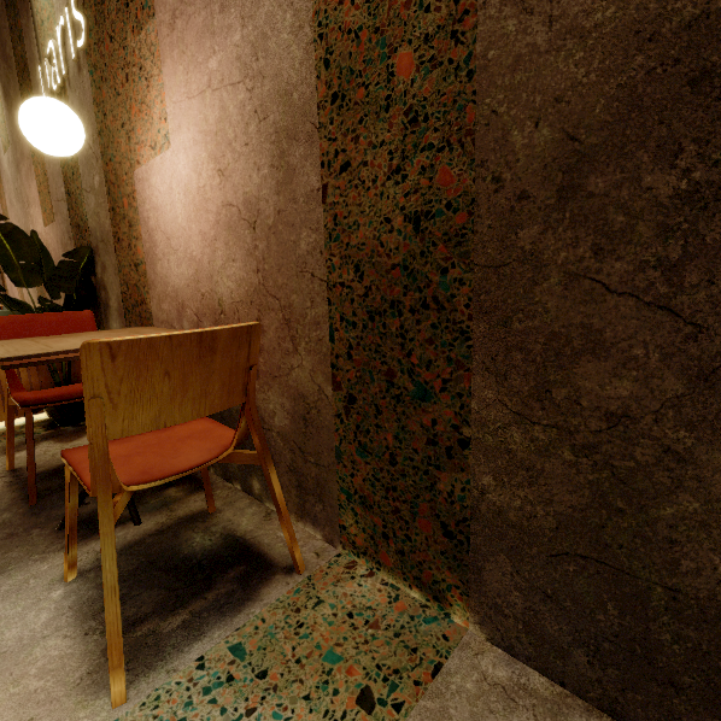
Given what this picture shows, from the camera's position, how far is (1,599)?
4.11 feet

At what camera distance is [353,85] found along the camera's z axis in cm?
102

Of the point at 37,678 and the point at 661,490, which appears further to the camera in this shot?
the point at 37,678

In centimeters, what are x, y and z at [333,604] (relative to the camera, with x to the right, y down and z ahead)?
(-8, 74, 118)

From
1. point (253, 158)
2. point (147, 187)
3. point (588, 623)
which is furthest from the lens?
point (147, 187)

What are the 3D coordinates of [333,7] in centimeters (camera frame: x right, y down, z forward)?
(-7, -95, 102)

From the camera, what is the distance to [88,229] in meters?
2.80

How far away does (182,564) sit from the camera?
1377mm

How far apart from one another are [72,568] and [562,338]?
1660 mm

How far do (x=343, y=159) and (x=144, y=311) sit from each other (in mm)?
1786

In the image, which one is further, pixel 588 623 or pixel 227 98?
pixel 227 98

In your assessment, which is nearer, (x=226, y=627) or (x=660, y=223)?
(x=660, y=223)

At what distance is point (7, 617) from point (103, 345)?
3.32 ft

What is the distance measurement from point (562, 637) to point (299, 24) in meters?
1.76

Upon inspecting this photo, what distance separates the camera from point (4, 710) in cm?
92

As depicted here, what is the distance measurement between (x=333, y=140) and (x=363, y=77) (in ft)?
0.57

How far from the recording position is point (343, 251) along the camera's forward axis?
1.15 m

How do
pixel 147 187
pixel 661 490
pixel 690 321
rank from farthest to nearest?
pixel 147 187, pixel 661 490, pixel 690 321

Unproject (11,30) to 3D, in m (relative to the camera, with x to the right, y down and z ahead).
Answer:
(-3.10, -2.93, 3.37)

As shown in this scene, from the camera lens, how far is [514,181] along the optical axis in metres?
0.80

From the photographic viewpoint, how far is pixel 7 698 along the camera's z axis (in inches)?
37.3

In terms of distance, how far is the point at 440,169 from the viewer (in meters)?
0.90

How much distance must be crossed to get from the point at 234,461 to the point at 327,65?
1220mm
